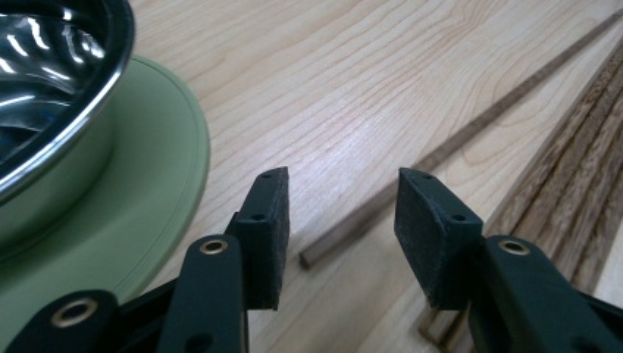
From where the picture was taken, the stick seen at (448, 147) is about 139 mm away.
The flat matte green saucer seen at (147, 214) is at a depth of 114 mm.
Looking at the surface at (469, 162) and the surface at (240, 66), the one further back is the surface at (240, 66).
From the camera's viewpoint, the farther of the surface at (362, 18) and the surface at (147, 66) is the surface at (362, 18).
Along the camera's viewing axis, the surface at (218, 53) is 171 mm out.
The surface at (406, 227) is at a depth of 89 mm.
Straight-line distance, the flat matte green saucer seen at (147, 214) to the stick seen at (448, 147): 124 mm.
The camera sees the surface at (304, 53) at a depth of 172 mm.
